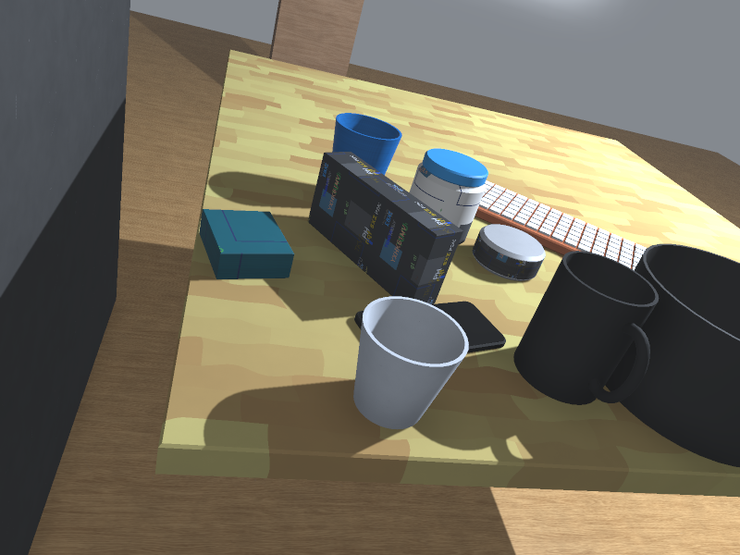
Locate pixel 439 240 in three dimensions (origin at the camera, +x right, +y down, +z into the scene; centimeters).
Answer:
(6.6, -3.5, 54.7)

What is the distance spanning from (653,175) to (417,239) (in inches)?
39.37

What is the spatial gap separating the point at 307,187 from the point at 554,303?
1.270 feet

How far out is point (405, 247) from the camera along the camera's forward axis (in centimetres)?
57.3

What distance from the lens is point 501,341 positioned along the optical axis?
568mm

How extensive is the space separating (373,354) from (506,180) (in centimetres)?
68.9

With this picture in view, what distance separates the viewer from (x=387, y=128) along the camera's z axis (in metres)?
0.752

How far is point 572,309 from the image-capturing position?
49.1 centimetres

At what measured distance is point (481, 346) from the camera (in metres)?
0.554

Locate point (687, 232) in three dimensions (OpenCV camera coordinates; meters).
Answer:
(0.568, -0.080, 1.042)

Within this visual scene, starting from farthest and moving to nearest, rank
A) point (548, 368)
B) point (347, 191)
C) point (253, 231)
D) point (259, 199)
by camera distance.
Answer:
point (259, 199)
point (347, 191)
point (253, 231)
point (548, 368)

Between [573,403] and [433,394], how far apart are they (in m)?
0.173

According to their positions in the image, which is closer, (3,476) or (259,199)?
(259,199)

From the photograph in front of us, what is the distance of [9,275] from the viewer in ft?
2.276

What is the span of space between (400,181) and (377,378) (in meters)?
0.513

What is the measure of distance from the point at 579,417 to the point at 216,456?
31.3 centimetres

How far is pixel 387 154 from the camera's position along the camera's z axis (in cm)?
71.0

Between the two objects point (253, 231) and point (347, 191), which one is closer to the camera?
point (253, 231)

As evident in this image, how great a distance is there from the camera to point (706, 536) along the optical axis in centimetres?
143.1

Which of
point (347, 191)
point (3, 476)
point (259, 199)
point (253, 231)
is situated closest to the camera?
point (253, 231)

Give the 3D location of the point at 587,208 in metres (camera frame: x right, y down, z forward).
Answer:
(0.377, -0.119, 1.006)

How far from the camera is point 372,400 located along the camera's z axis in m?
0.430

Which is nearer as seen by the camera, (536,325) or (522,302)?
(536,325)
